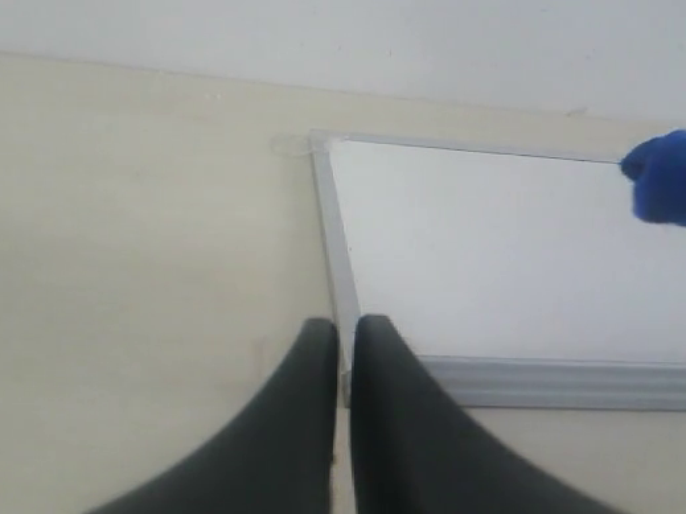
Query: Any idea how far the spot at pixel x=621, y=7 is from the spot at pixel x=155, y=8 in cm?
Result: 48.1
Query: Estimate the distance from the camera to the spot at pixel x=139, y=303. [cm]
Result: 38.2
Query: What's the depth to the spot at pixel x=538, y=197 in cm?
Result: 53.8
Query: The spot at pixel x=139, y=303 is how far from the spot at pixel x=538, y=197 in cm?
Result: 33.0
Query: Does the spot at pixel x=5, y=223 appear closer to the camera than the spot at pixel x=621, y=7 in this picture? Write 1 for yes and 0 for no.
Result: 1
